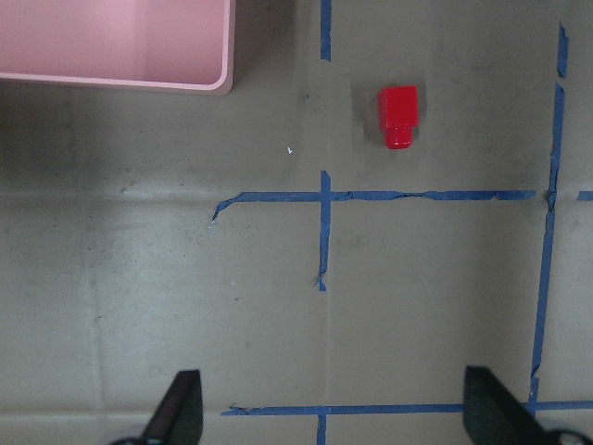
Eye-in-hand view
Input: How big is the sideways gap from the hand to the red block, and which way? (in centimeters) Round it. Leave out the unit. Positive means right.
Output: +8
Input: Report the distance the red block lies ahead of the fingertips along the gripper's heading. (in centimeters) Round it. Leave out the unit.
Output: 26
Input: in the cam frame, jaws up or down toward the red block
Output: up
